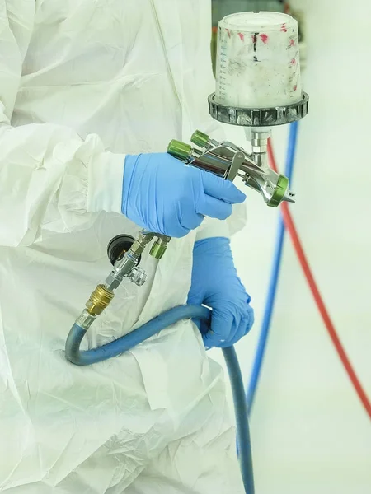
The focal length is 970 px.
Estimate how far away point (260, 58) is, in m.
1.057
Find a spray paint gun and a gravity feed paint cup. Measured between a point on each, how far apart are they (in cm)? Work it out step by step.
Spray paint gun: at (237, 104), depth ≈ 108.6 cm
Gravity feed paint cup: at (258, 61), depth ≈ 105.8 cm
Gap across the image ≈ 4.8 cm
Depth gap = 108.6 − 105.8 = 2.8 cm
Straight-line distance = √(gap across the image² + depth gap²) = √(4.8² + 2.8²) = 5.6 cm
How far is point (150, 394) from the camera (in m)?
1.278
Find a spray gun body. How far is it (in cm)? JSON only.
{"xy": [237, 164], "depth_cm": 111.2}
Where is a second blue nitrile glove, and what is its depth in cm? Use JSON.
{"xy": [173, 194], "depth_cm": 113.7}
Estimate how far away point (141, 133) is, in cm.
125.5
